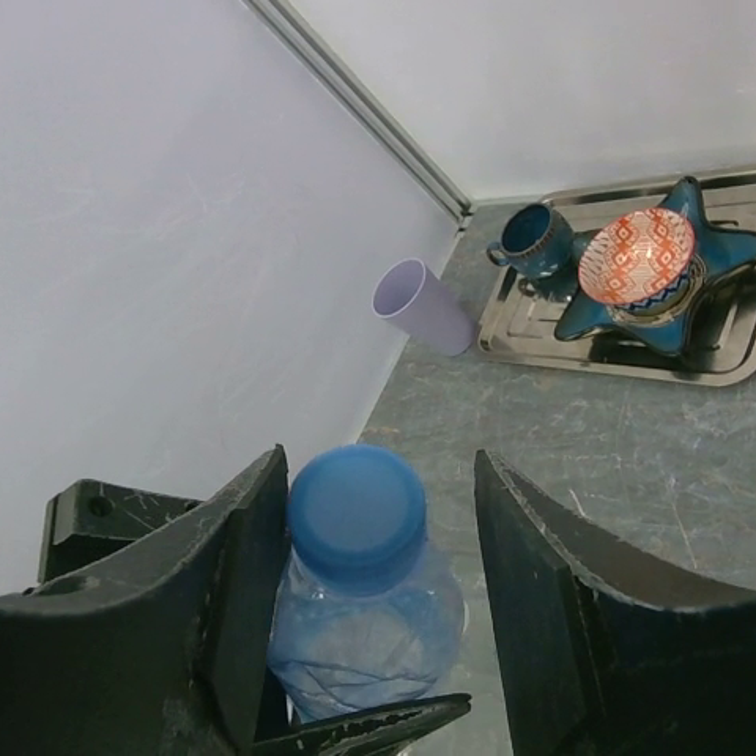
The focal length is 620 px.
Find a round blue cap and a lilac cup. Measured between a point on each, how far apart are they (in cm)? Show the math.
Round blue cap: pixel (358, 503), depth ~ 13.8 cm
Lilac cup: pixel (411, 298), depth ~ 80.0 cm
Difference in the image plane ~ 13.7 cm
Depth difference = 80.0 - 13.8 = 66.2 cm
Total distance = sqrt(difference in the image plane**2 + depth difference**2) = sqrt(13.7**2 + 66.2**2) = 67.6 cm
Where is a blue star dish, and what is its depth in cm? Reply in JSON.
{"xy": [730, 252], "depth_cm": 58.6}
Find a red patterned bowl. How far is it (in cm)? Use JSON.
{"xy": [635, 263], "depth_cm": 66.3}
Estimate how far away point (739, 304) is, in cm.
59.0
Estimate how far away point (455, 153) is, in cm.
90.3
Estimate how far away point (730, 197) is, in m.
0.651
